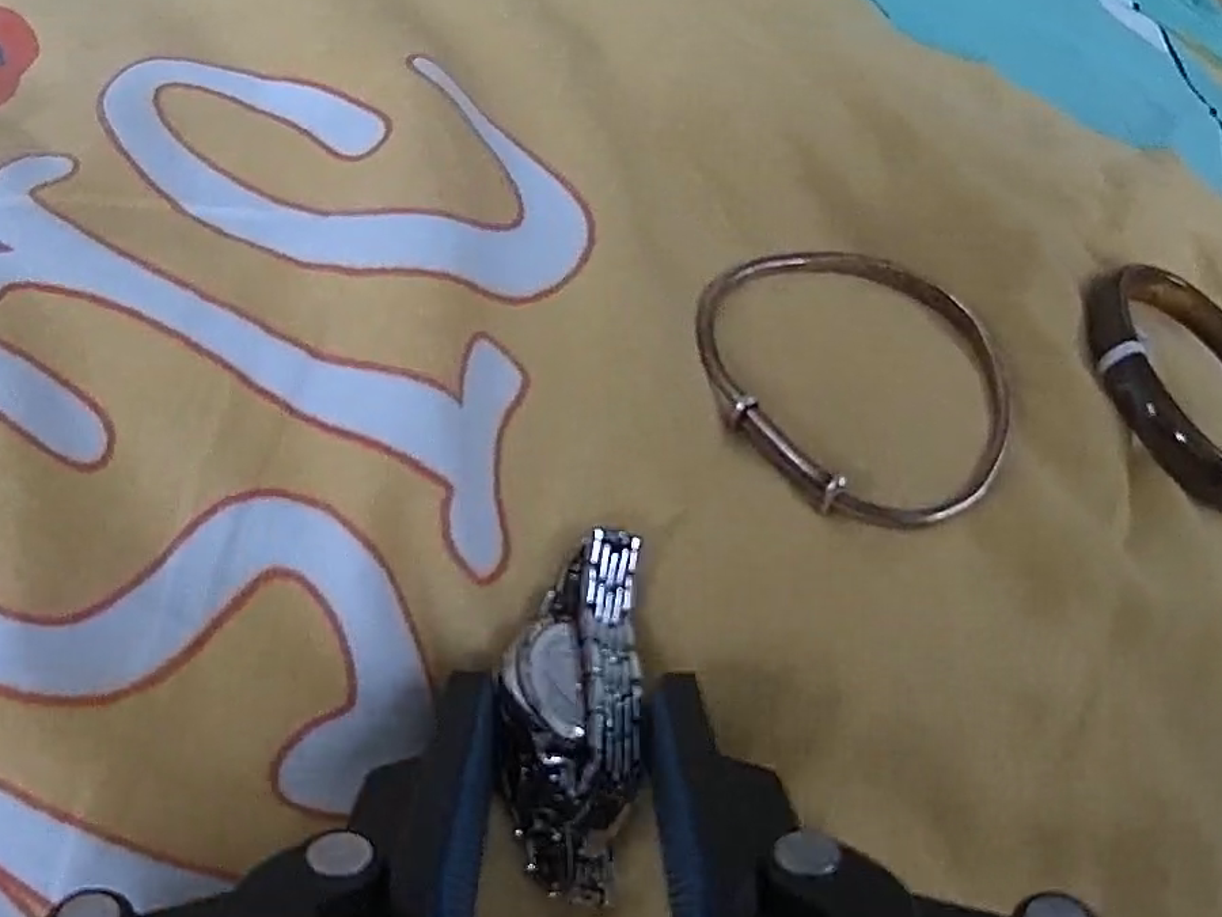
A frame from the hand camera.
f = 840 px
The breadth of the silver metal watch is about 0.7 inches.
